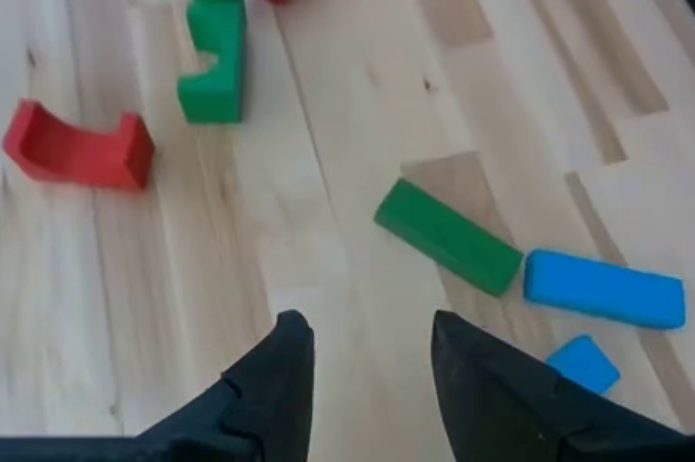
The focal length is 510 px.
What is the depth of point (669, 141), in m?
0.297
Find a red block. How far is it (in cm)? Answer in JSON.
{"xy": [61, 153], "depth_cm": 25.7}
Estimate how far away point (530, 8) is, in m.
0.328
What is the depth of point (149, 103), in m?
0.286
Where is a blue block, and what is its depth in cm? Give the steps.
Position in the image: (595, 287)
Endpoints: (525, 273), (684, 307)
Size in pixels = sqrt((684 - 525)^2 + (307 - 273)^2) = 163 px
Real size ≈ 7.8 cm
Depth = focal length * real size / size in pixels = 510 * 7.8 / 163 = 24.4 cm
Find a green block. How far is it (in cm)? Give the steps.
Position in the image: (481, 259)
Endpoints: (386, 199), (512, 278)
Size in pixels = sqrt((512 - 386)^2 + (278 - 199)^2) = 149 px
Real size ≈ 7.4 cm
Depth = focal length * real size / size in pixels = 510 * 7.4 / 149 = 25.3 cm
